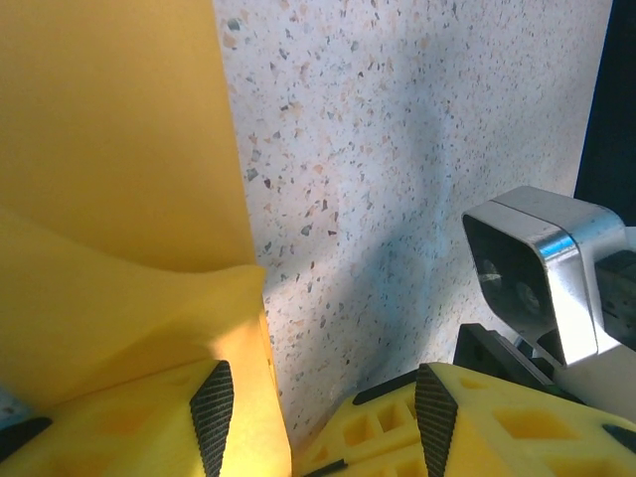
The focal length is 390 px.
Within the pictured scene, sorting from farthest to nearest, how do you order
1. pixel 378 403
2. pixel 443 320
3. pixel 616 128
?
pixel 616 128
pixel 443 320
pixel 378 403

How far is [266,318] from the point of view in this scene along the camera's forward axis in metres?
0.107

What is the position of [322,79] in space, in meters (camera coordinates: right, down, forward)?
(0.001, -0.042, 0.104)

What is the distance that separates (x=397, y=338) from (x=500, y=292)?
0.068 m

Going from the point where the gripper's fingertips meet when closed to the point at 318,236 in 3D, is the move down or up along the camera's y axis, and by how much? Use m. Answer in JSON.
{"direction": "up", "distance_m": 0.035}

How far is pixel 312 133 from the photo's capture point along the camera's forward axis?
106 mm

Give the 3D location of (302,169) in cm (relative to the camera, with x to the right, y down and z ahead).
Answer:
(-0.4, -1.9, 10.6)

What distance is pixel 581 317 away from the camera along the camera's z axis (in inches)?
3.65

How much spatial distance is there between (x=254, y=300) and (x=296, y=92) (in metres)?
0.054

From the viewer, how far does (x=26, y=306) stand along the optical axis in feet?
0.204

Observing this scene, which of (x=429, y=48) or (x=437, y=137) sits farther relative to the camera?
(x=437, y=137)

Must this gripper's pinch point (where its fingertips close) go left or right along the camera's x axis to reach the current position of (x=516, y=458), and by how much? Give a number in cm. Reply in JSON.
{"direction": "right", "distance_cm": 2.7}

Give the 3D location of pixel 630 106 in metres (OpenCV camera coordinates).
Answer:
(0.386, -0.162, 0.473)

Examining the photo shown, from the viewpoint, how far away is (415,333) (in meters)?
0.191

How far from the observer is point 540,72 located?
0.259 m

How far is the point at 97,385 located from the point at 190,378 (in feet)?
0.055

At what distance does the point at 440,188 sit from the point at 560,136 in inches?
10.00

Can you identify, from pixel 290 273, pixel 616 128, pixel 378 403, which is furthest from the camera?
pixel 616 128

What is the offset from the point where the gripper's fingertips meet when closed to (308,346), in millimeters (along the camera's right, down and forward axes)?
(-4, 1, 32)

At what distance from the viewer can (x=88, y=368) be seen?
0.070 metres

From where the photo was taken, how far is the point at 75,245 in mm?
66

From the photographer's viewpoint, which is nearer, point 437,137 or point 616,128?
point 437,137

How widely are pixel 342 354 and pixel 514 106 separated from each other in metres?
0.188

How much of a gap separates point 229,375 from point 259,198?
43 millimetres

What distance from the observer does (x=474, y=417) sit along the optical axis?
64mm

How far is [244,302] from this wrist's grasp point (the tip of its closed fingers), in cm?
2.7

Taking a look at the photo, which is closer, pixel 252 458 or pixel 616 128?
pixel 252 458
